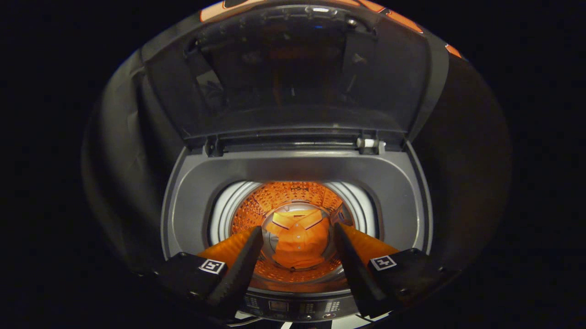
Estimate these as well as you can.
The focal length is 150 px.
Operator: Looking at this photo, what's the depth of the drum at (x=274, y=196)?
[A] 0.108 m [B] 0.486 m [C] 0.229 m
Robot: [C]
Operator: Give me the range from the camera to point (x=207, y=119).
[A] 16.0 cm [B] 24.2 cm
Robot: [A]
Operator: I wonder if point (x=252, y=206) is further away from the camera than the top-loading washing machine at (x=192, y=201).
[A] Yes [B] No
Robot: [A]
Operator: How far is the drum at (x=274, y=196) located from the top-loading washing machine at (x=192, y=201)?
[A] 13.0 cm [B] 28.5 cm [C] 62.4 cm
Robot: [A]
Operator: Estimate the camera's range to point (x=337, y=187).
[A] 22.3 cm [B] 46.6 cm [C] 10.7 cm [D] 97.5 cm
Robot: [A]
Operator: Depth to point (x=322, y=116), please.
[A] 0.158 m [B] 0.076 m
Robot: [A]
